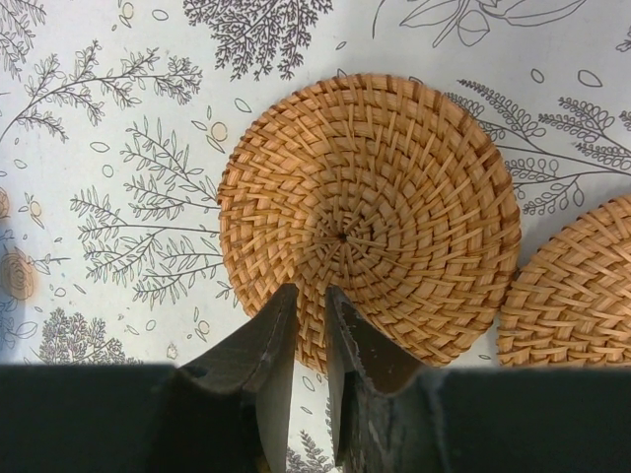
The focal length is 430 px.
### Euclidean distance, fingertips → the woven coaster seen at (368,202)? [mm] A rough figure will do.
37 millimeters.

